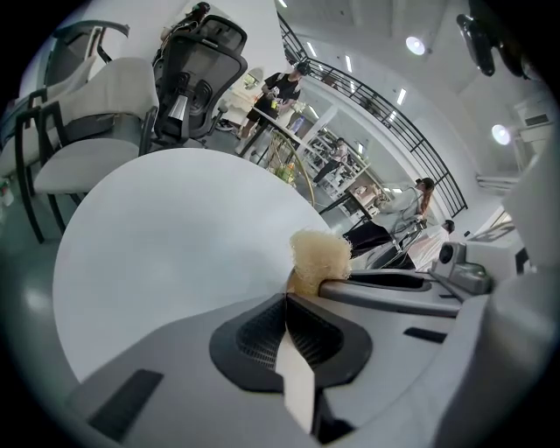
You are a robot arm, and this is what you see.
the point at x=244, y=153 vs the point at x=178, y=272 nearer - The point at x=178, y=272.
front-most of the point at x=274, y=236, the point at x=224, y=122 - The point at x=274, y=236.
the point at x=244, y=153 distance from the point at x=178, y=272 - 176.6 centimeters.
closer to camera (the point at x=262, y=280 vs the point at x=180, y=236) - The point at x=180, y=236.
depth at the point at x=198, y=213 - 15.0 centimeters.
